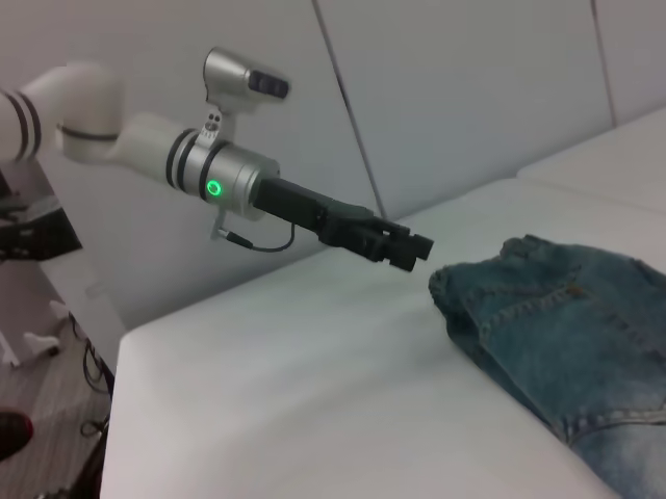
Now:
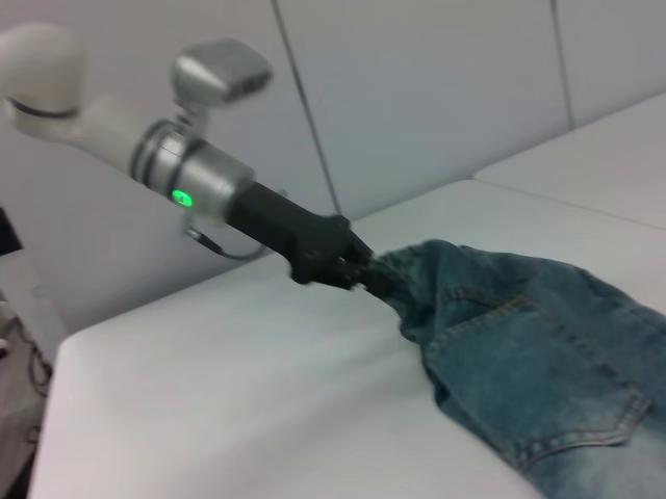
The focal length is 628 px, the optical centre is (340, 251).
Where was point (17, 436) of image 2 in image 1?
[72, 429]
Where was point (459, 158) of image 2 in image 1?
[501, 158]
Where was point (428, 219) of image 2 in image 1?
[470, 218]
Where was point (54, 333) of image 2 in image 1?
[113, 329]
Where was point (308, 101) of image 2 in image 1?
[352, 105]
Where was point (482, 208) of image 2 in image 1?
[524, 207]
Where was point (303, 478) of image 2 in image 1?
[355, 463]
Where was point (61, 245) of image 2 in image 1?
[121, 246]
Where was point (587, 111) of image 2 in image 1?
[631, 109]
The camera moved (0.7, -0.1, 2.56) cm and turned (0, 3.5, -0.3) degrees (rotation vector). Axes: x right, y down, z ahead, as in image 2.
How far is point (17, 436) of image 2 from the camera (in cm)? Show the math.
Match in image 1: (72, 429)
Lens distortion: small
Corrected for the turn = (72, 429) rotated by (0, -3.5, 0.3) degrees = (24, 433)
Shift in x = 24 − 17 = 7 px, too small to triangulate
Depth ≈ 205.3 cm
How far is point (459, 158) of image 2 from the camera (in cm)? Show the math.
Match in image 1: (501, 158)
Lens distortion: small
Corrected for the turn = (501, 158) rotated by (0, -3.5, 0.3) degrees = (461, 160)
Shift in x = 461 − 459 = 2 px, too small to triangulate
Depth ≈ 90.2 cm
